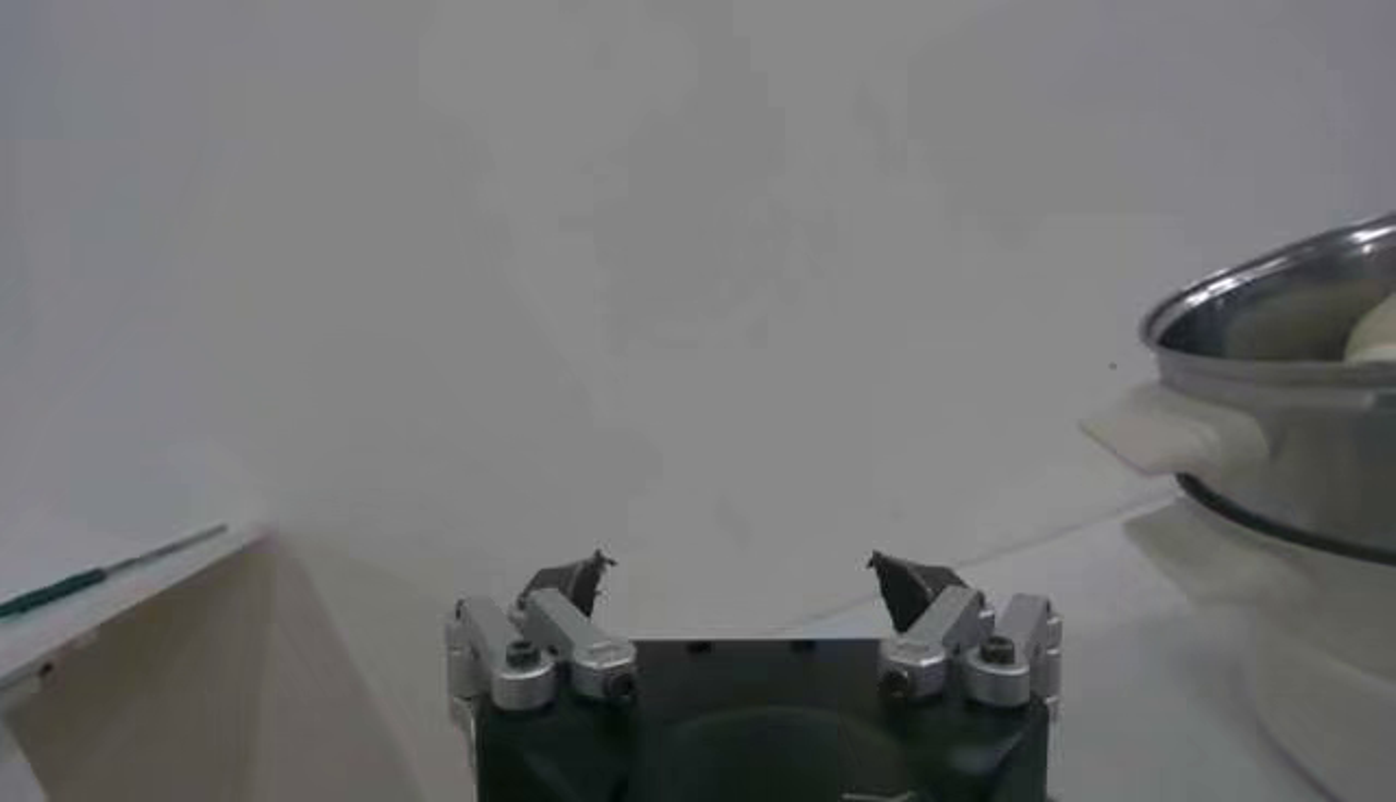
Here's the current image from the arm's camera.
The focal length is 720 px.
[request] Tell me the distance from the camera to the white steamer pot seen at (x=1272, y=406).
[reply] 27.3 centimetres
